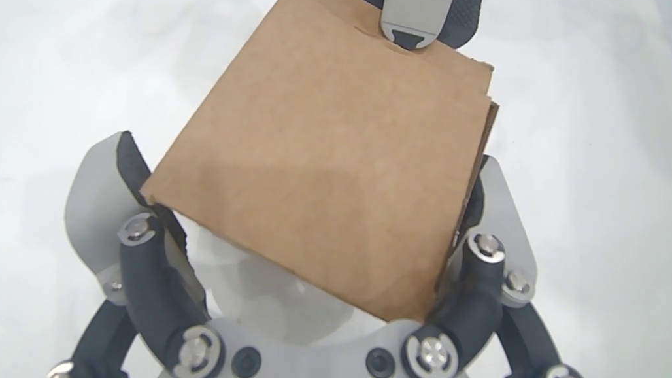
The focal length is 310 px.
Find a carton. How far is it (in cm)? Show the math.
Pixel: (323, 159)
Edges: (219, 79), (464, 205)
Size in pixels = √((464 − 219)² + (205 − 79)²) = 276 px
Physical size ≈ 8.5 cm
Depth = focal length × physical size / size in pixels = 310 × 8.5 / 276 = 9.5 cm
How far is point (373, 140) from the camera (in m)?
0.096
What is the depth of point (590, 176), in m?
0.201
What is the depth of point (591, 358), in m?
0.159
